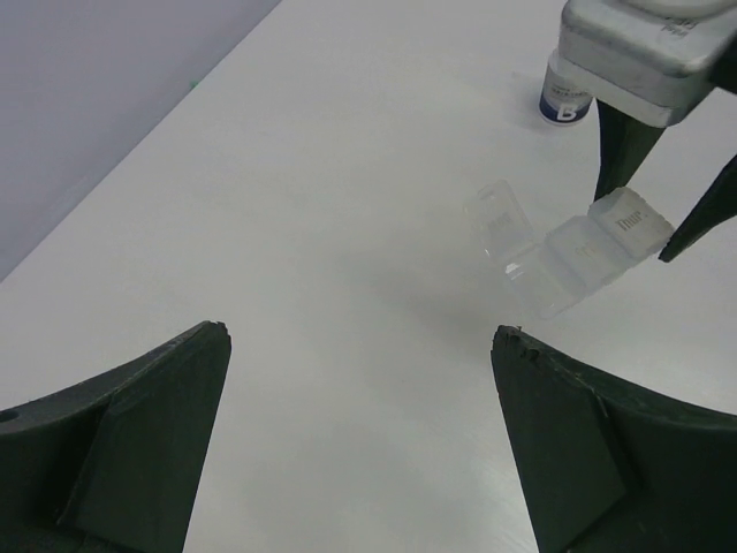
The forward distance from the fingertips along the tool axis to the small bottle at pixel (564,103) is 33.6 centimeters.
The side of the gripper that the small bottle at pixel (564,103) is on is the right.
